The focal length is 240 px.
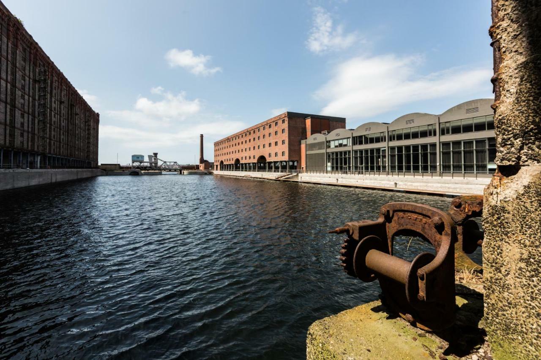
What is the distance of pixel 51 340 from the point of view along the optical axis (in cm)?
555

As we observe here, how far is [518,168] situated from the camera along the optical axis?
7.70 ft

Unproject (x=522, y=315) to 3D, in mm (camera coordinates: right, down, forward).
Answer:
(2366, 1275, 2252)

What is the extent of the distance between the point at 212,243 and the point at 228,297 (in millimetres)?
5382

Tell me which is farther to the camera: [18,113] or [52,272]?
[18,113]

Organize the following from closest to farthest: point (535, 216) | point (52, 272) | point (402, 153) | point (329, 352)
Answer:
1. point (535, 216)
2. point (329, 352)
3. point (52, 272)
4. point (402, 153)

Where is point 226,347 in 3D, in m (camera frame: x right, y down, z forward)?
(-0.98, 3.74, 5.33)

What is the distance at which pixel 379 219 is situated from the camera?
3.93 meters

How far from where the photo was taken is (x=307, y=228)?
14867 mm

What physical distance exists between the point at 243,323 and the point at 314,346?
11.2ft

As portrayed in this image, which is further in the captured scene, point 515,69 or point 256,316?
point 256,316

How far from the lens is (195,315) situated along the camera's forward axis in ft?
21.3

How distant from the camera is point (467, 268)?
6.81 m

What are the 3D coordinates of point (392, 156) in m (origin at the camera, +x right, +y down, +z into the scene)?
(21.52, -4.18, 42.28)

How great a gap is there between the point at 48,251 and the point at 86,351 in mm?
8454

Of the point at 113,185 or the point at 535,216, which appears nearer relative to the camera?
the point at 535,216

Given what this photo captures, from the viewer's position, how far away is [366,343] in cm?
300

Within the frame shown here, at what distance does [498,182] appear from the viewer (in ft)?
8.17

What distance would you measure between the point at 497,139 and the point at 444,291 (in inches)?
71.0

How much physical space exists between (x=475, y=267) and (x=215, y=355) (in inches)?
281

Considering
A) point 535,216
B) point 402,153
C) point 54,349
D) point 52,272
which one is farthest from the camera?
point 402,153

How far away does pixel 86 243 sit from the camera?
40.4 feet

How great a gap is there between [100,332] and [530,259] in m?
8.02
